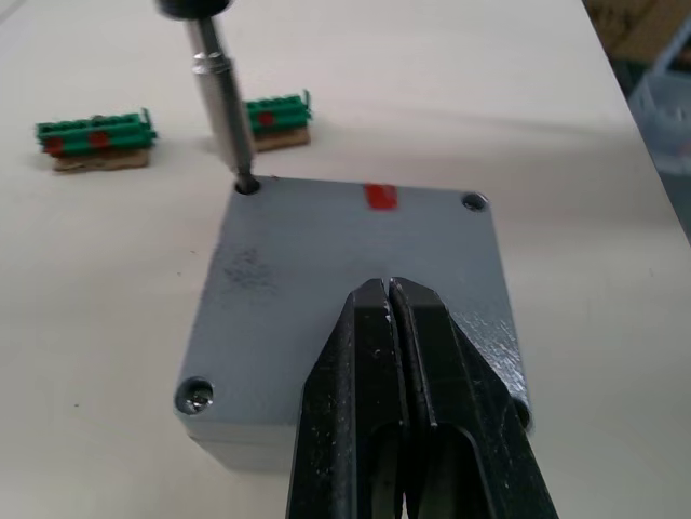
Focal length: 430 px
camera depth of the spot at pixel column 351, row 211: 12.2 cm
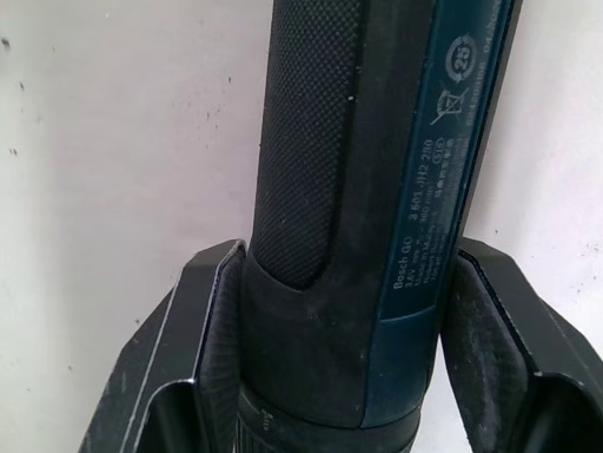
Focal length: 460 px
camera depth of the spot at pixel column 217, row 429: 6.6 cm
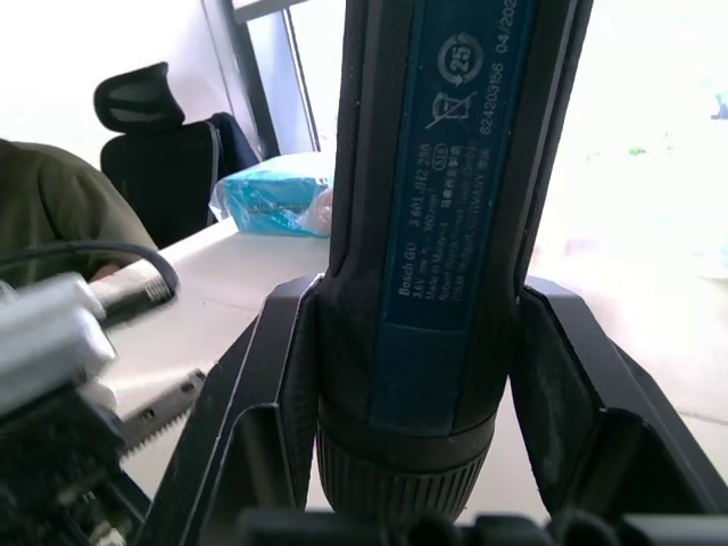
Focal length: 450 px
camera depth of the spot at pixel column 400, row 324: 7.1 cm
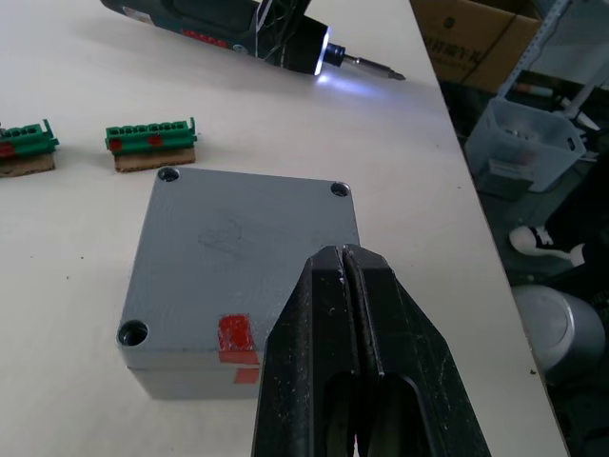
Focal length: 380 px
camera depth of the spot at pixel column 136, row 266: 11.8 cm
